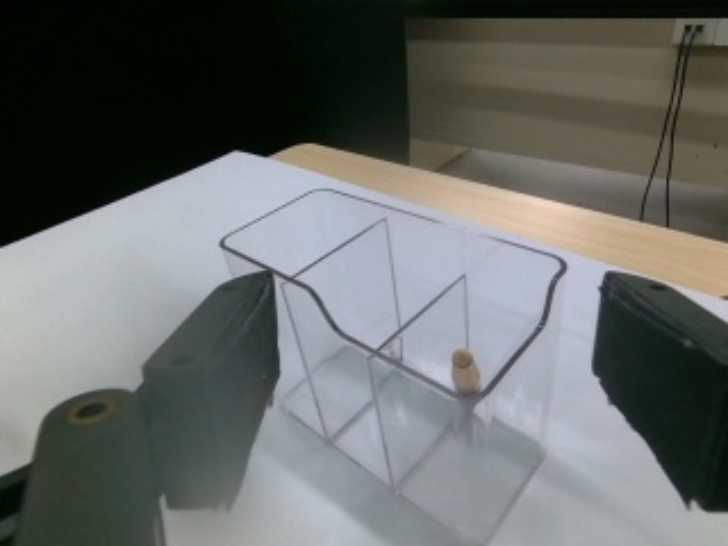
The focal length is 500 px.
Depth reading at the point at (683, 462)?
Answer: The camera is 0.072m from the point at (683, 462).
Which is closest to the camera between the point at (296, 94) and the point at (679, 274)?
Answer: That's the point at (679, 274).
which is deeper the point at (58, 367) or the point at (572, 123)
Answer: Probably the point at (572, 123).
Which object lies further away from the lens, the point at (710, 96) or the point at (549, 437)?
Answer: The point at (710, 96) is the farther one.
